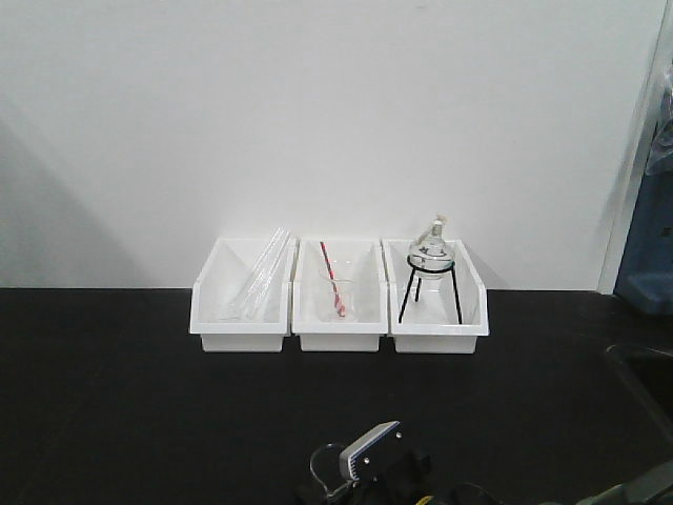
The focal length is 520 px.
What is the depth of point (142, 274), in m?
1.048
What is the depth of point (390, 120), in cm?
91.8
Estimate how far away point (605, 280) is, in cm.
103.3
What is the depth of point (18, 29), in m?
0.854
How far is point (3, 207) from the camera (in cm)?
98.4
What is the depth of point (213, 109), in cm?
91.0
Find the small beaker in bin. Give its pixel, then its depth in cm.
(328, 310), 96.7 cm
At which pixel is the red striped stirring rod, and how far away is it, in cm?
(341, 308), 95.9 cm
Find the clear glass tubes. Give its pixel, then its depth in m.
(264, 277), 0.996 m
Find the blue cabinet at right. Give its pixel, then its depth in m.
(645, 277), 0.998 m
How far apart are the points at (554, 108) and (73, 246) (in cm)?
94.6
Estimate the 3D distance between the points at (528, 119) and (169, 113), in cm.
63.7
